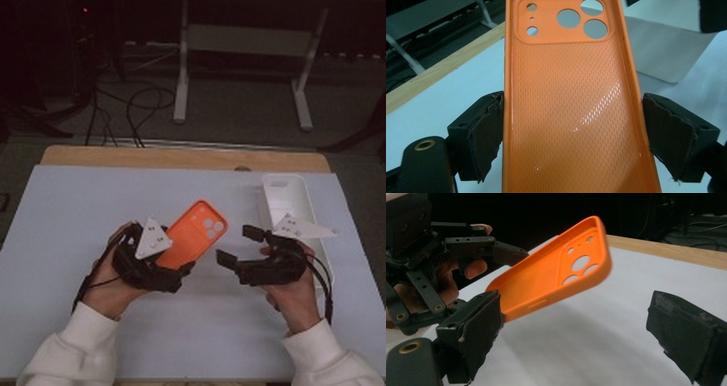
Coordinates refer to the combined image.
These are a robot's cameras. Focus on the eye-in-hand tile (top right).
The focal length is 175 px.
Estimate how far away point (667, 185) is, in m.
0.190
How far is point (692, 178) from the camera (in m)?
0.061
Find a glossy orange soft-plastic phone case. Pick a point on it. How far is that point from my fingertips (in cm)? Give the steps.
Where the fingertips would meet: pixel (571, 108), depth ≈ 11.4 cm
Glossy orange soft-plastic phone case: pixel (571, 100), depth ≈ 9.5 cm
Ahead = object depth − fingertip depth = 9.5 − 11.4 = -1.9 cm
Right of the fingertips ≈ -0.2 cm
Down from the fingertips ≈ -0.6 cm
Total distance = √(ahead² + right² + down²) = √((-1.9)² + (-0.2)² + (-0.6)²) = 2.0 cm
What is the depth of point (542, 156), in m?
0.085
